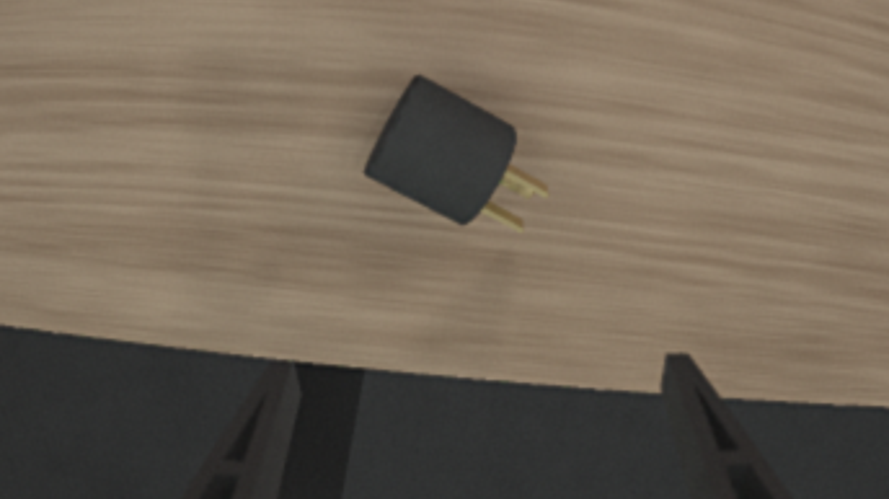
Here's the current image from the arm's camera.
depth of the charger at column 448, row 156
18.4 centimeters.

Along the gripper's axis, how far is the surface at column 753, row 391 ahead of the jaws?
9.7 centimeters.

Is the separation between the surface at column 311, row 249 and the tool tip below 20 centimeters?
Yes.

